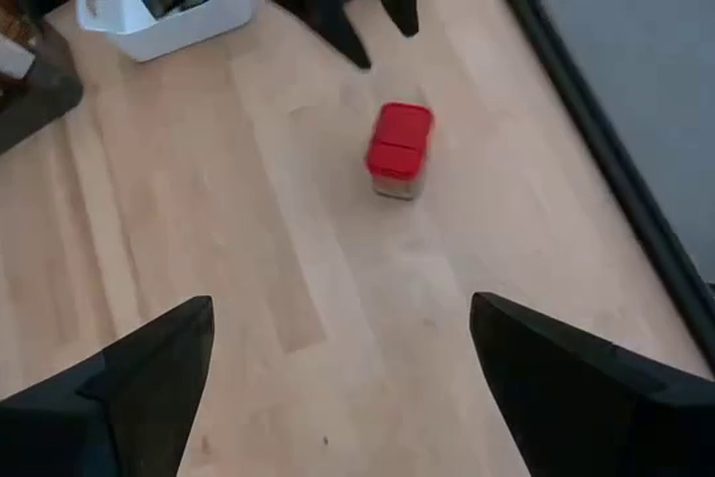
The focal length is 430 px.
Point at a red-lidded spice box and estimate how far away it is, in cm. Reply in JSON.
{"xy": [397, 151], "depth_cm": 36.6}
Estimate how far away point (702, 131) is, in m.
1.08
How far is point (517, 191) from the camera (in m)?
0.41
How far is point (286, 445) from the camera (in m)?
0.43
